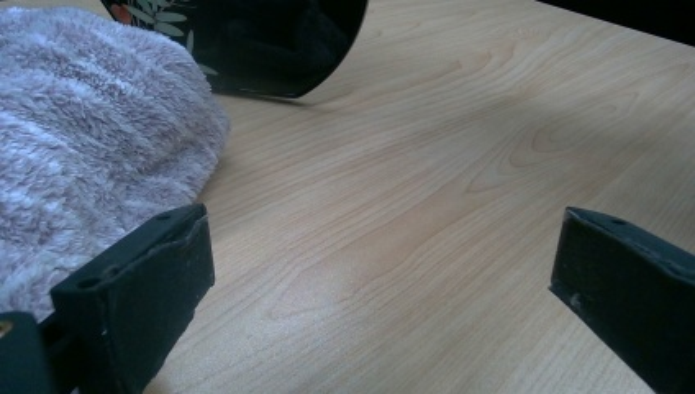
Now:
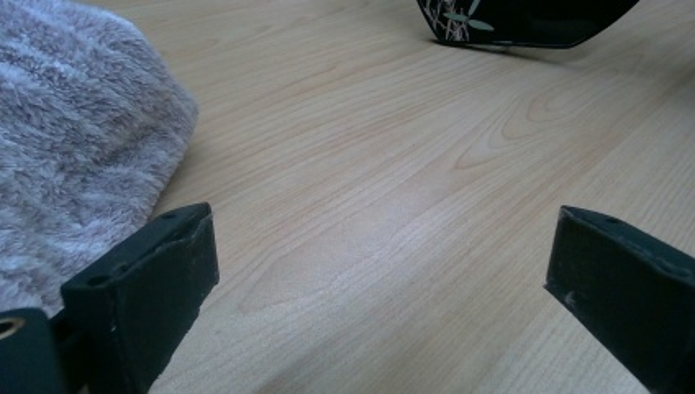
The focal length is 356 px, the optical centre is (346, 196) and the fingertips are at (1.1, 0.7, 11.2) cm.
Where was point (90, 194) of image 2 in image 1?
[133, 201]
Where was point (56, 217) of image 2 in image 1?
[104, 221]
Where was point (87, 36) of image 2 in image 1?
[146, 58]
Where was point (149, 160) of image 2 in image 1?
[186, 171]
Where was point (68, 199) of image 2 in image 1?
[115, 205]
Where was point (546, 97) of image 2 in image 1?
[550, 129]
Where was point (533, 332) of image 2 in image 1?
[544, 347]
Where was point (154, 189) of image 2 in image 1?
[189, 199]
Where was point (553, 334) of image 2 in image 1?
[562, 349]
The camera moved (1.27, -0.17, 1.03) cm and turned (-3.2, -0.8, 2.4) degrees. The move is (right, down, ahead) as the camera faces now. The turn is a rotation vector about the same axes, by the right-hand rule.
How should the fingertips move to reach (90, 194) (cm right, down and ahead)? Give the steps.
Match in image 1: (133, 201)
Lens distortion: small
Corrected for the turn = (133, 201) rotated by (3.2, 0.8, -2.4) degrees = (140, 190)
Disparity in x = 140 - 90 = 50 px
Pixels from centre = 140 - 346 = -206 px
Depth = (focal length * move right - pixels from centre * move ahead) / disparity = (356 * 1.27 - (-206) * 1.03) / 50 = (452.12 - (-212.18)) / 50 = 664.3 / 50 = 13.3 cm
Right of the camera = (x - centre x) * depth / focal length = (90 - 346) * 13.3 / 356 = -9.6 cm
Down from the camera = (y - centre y) * depth / focal length = (194 - 196) * 13.3 / 356 = -0.1 cm
Offset = (right, down, depth) - fingertips = (-9.6, -0.1, 13.3) - (1.1, 0.7, 11.2) = (-10.7, -0.8, 2.1) cm
Would closing now pinch that exact spot? no
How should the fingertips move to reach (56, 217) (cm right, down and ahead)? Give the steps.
Match in image 1: (104, 221)
Lens distortion: small
Corrected for the turn = (104, 221) rotated by (3.2, 0.8, -2.4) degrees = (113, 211)
Disparity in x = 113 - 56 = 57 px
Pixels from centre = 113 - 346 = -233 px
Depth = (focal length * move right - pixels from centre * move ahead) / disparity = (356 * 1.27 - (-233) * 1.03) / 57 = (452.12 - (-239.99)) / 57 = 692.11 / 57 = 12.1 cm
Right of the camera = (x - centre x) * depth / focal length = (56 - 346) * 12.1 / 356 = -9.9 cm
Down from the camera = (y - centre y) * depth / focal length = (217 - 196) * 12.1 / 356 = 0.7 cm
Offset = (right, down, depth) - fingertips = (-9.9, 0.7, 12.1) - (1.1, 0.7, 11.2) = (-11.0, 0.0, 0.9) cm
Would closing now pinch that exact spot? no
